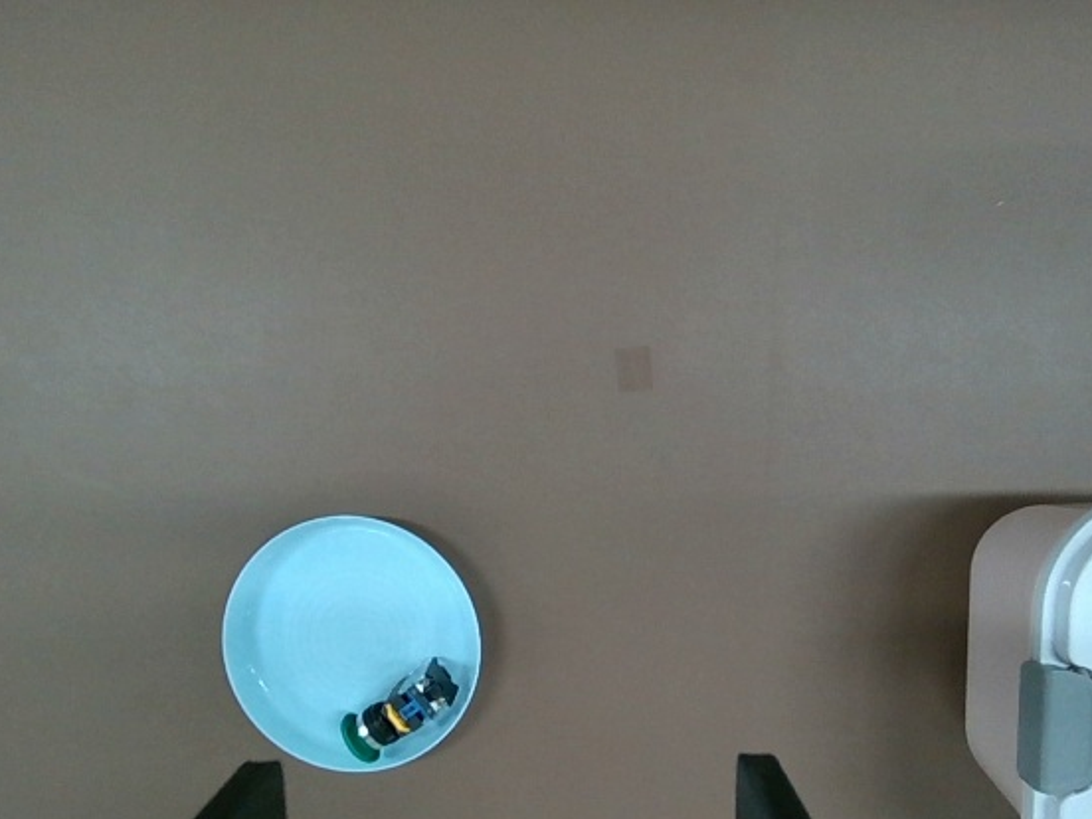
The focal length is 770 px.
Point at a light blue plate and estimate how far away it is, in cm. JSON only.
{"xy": [311, 614], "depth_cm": 55.2}
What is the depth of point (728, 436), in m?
0.527
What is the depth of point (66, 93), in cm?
53.2
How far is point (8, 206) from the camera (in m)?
0.541
